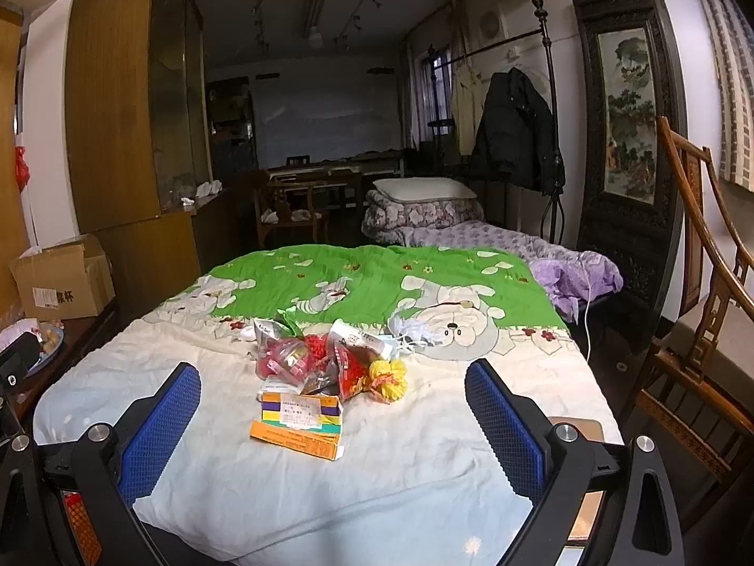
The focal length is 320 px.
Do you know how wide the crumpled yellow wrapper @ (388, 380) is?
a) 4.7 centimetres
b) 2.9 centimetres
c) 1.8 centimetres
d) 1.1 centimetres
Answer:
a) 4.7 centimetres
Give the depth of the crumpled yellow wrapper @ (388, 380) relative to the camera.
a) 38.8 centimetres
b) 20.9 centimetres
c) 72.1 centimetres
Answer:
a) 38.8 centimetres
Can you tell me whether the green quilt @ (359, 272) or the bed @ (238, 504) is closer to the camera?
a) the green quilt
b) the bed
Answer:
b) the bed
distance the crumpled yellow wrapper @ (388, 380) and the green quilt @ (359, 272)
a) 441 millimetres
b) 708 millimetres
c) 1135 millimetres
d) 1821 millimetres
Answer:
a) 441 millimetres
